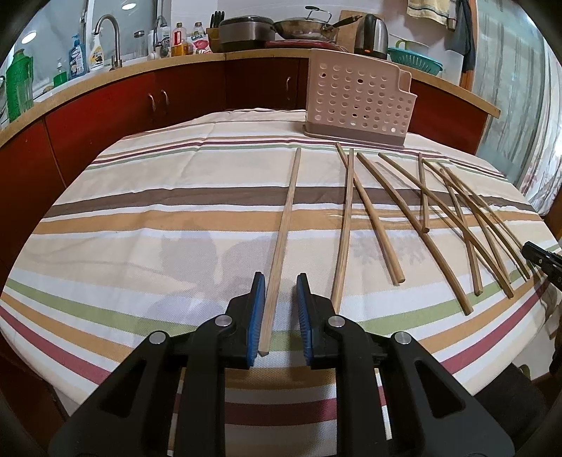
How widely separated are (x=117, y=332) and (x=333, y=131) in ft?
1.21

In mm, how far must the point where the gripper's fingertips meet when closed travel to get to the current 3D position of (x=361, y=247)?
70

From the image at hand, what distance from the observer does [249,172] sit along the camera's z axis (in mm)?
234

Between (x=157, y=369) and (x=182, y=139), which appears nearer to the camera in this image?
(x=157, y=369)

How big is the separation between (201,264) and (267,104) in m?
0.89

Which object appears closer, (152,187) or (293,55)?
(152,187)

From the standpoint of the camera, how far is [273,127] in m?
0.36

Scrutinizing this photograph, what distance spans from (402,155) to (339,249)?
0.842 ft

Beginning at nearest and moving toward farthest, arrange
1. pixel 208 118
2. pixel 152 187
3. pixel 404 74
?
pixel 152 187 < pixel 404 74 < pixel 208 118

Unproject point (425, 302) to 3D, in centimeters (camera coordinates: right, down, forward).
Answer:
(10.1, 5.3, 12.1)

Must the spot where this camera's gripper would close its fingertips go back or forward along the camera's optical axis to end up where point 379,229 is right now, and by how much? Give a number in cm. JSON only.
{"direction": "forward", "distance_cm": 3.9}

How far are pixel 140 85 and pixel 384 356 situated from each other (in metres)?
0.82

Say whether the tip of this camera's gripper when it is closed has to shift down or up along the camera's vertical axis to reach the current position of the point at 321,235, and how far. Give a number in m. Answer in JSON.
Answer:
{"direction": "up", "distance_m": 0.029}

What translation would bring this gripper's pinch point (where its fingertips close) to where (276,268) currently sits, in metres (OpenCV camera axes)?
(-0.003, -0.007, 0.012)

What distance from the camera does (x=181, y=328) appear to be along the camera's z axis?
106 millimetres

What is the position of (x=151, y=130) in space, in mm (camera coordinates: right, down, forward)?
(-302, -224, 401)

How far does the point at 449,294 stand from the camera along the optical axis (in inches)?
4.86

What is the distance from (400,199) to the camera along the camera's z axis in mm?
200

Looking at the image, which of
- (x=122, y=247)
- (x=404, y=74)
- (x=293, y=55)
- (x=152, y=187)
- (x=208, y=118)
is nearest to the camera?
(x=122, y=247)

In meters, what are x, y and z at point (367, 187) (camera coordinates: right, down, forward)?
(0.095, -0.044, 0.222)

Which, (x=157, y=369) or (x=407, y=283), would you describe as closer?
(x=157, y=369)

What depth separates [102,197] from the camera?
199mm

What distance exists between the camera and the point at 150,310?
112mm

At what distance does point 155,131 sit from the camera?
0.38 meters

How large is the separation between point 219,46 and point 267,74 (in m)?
0.45

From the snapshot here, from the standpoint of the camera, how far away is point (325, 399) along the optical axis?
0.08m

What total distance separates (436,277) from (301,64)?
836 mm
